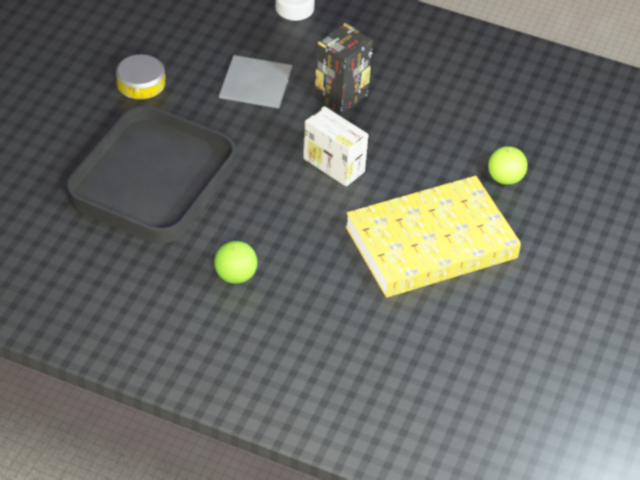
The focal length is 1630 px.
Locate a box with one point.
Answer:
(335, 146)

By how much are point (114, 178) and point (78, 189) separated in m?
0.064

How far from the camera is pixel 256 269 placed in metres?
2.605

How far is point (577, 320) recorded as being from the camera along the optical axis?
100.89 inches

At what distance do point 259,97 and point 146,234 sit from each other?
0.379m

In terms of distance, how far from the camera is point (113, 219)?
8.663 feet

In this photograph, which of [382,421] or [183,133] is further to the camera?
[183,133]

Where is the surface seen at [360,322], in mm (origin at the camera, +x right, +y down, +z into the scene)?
(63, 129, 2541)

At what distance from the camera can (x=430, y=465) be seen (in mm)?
2369

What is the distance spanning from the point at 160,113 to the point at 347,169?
13.64 inches

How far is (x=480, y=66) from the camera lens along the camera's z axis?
9.677 ft

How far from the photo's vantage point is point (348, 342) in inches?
98.97

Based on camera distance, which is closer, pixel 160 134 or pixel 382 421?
pixel 382 421

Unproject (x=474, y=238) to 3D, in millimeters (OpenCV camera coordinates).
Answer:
(249, -2, 2623)

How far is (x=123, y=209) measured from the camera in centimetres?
267.5

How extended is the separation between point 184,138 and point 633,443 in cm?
92.5

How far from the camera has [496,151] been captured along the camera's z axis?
2.735 meters

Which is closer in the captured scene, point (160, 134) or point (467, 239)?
point (467, 239)
